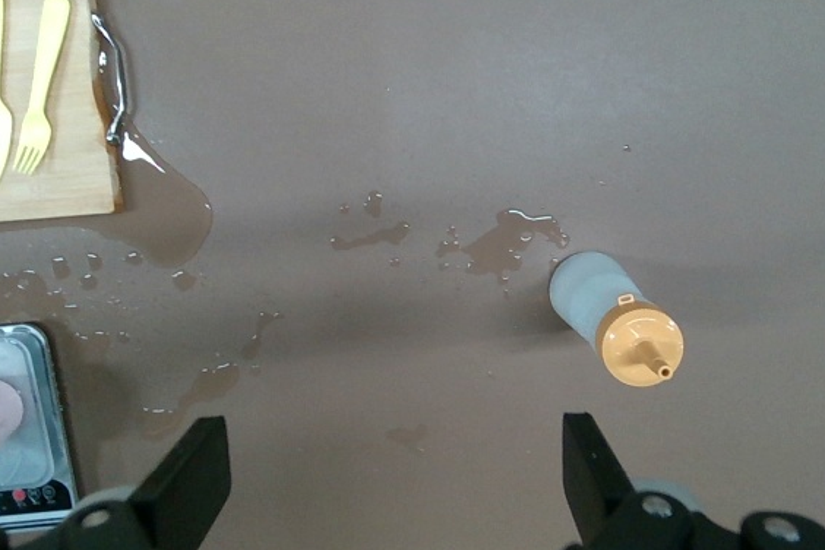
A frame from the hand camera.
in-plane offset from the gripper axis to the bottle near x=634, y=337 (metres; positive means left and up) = [-0.14, -0.04]
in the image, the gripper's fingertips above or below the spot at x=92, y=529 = above
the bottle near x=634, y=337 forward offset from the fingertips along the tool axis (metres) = 0.20
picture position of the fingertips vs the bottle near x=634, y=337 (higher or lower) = lower
